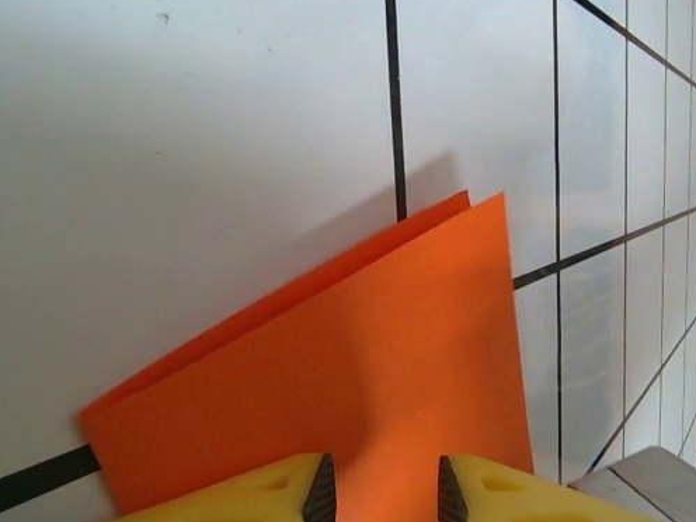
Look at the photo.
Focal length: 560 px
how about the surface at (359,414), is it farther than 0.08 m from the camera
yes
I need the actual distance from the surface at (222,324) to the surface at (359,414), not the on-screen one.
0.04 m
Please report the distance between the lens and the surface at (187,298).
0.08 m
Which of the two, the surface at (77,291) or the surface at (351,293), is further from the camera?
the surface at (351,293)
